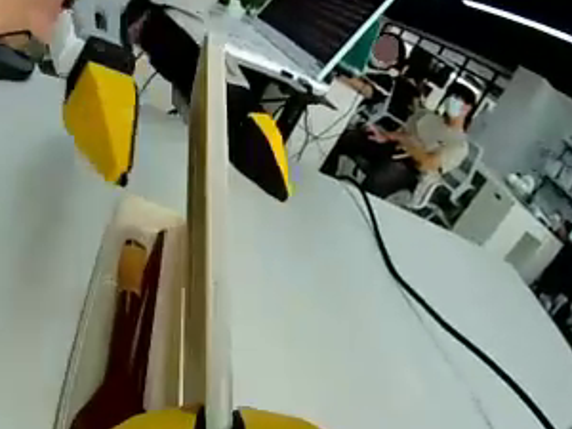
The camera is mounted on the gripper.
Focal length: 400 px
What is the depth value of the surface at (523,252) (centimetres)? Approximately 313.1 centimetres.
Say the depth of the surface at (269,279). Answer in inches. The surface at (269,279) sits about 12.8 inches away.
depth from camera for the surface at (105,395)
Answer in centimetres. 15.6 centimetres from the camera.
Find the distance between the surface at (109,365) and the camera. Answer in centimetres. Roughly 17.5 centimetres from the viewpoint.
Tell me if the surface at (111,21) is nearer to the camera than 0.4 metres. Yes.
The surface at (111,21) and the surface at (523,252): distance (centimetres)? ~372.4 centimetres
